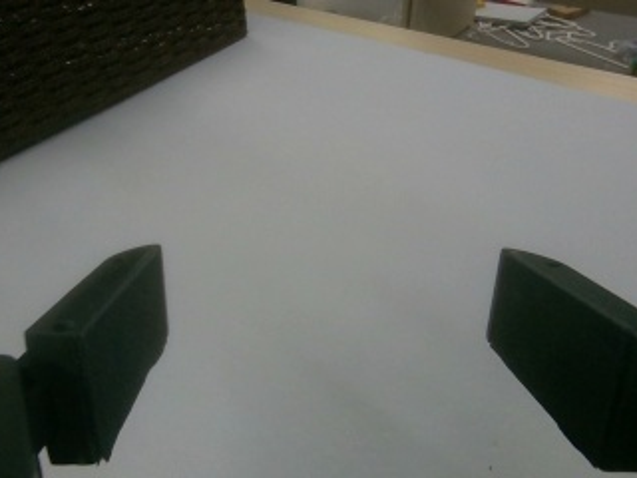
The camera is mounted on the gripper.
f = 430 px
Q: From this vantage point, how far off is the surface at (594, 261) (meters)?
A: 0.253 m, roughly.
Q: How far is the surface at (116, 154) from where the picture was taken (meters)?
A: Estimated at 0.349 m.
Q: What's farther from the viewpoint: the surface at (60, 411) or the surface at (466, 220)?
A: It would be the surface at (466, 220).
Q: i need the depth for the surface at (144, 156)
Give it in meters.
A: About 0.345 m.
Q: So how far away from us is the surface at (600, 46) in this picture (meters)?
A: Roughly 1.861 m from the viewpoint.
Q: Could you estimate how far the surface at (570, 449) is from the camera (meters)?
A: It's 0.185 m away.
